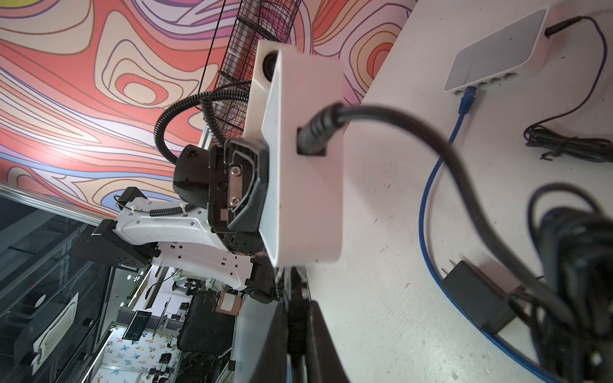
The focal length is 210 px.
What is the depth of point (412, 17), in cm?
53.4
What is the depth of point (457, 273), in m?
0.22
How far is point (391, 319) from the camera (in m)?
0.30
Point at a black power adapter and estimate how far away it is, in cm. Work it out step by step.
Position in the image: (475, 293)
Edges: (464, 311), (494, 283)
Size in the image = √((494 − 464)² + (311 − 283)²) = 41 px
Actual size ≈ 3.6 cm
Depth = focal length × actual size / size in the image = 210 × 3.6 / 41 = 18.4 cm
